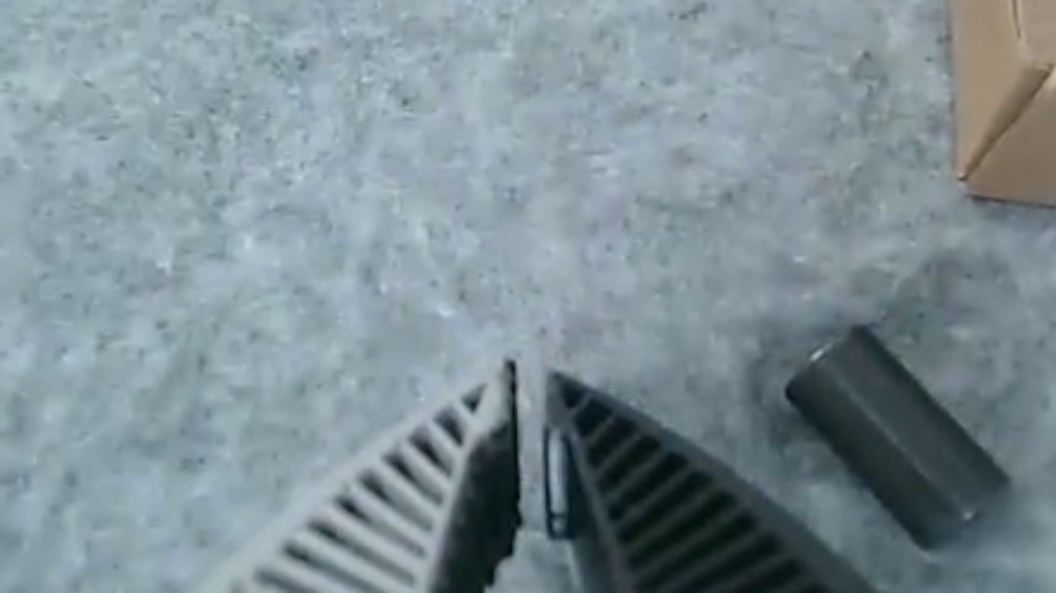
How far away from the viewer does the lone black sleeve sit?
~6.4 inches
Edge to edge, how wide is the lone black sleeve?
~0.7 inches
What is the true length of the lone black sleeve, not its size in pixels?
~1.3 inches
